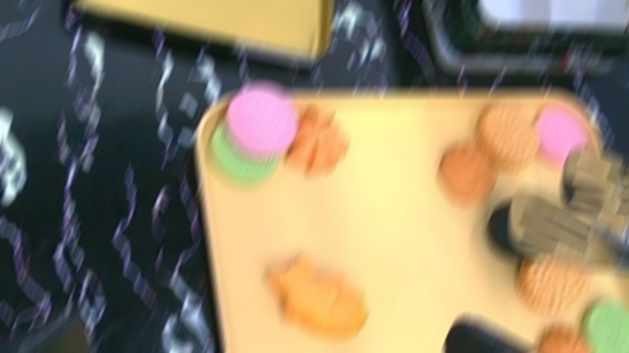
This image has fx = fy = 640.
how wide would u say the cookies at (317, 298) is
3.5 cm.

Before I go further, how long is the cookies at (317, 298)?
6.4 cm.

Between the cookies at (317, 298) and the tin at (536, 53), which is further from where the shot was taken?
The tin.

